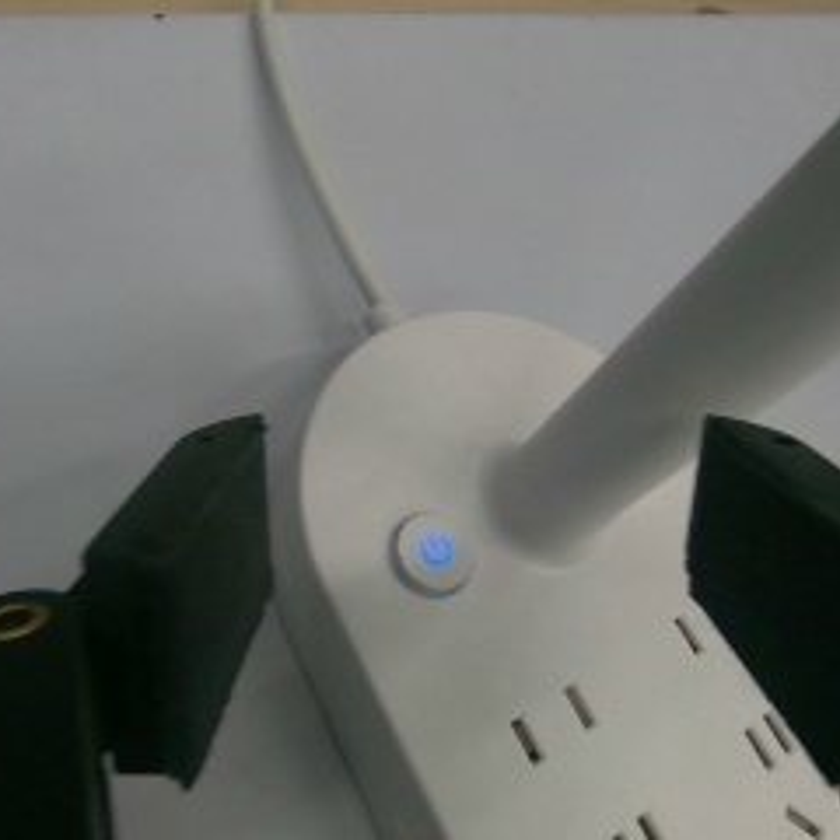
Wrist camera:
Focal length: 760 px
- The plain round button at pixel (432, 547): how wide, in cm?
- 1.5 cm
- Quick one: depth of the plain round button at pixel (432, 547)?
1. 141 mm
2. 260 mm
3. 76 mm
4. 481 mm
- 1.
